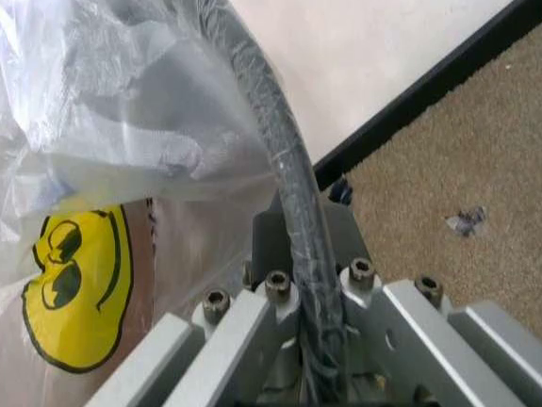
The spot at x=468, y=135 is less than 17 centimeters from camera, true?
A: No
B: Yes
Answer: A
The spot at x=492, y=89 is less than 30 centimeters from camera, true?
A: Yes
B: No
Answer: B
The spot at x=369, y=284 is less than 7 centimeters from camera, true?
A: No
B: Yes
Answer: A
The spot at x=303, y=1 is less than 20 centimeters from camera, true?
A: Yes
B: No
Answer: B
